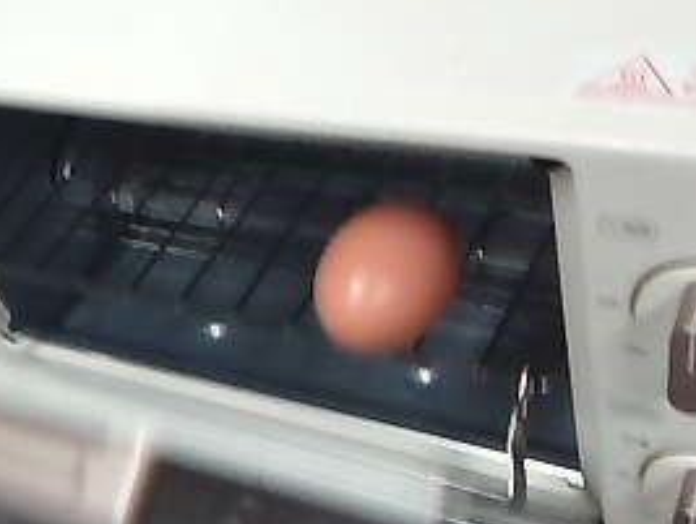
(1) Give me the depth of the surface at [449, 379].
A) 40.8 cm B) 63.4 cm
Solution: A) 40.8 cm
(2) How far away from the viewer does the surface at [394, 241] sit?
A) 11.8 cm B) 21.0 cm C) 37.3 cm
Solution: C) 37.3 cm
(3) depth of the surface at [16, 334]
A) 79.2 cm B) 51.1 cm
Solution: B) 51.1 cm
(4) Any idea how far the surface at [449, 379] is from the surface at [608, 217]?
A) 27.0 cm B) 12.4 cm
Solution: B) 12.4 cm
(5) In three-dimensional space, how far apart are the surface at [16, 334] and the surface at [394, 241]?
A) 21.6 cm B) 9.3 cm C) 14.1 cm D) 6.1 cm
Solution: A) 21.6 cm
(6) Depth-wise, which is further back, the surface at [102, 152] or the surface at [191, 66]?
A) the surface at [102, 152] B) the surface at [191, 66]
Solution: A) the surface at [102, 152]
(7) Can you tell how far the surface at [598, 74] is from the camera?
A) 64.5 cm B) 44.3 cm C) 30.4 cm
Solution: C) 30.4 cm
(8) For this image, determine the depth of the surface at [608, 217].
A) 29.7 cm B) 16.6 cm
Solution: A) 29.7 cm
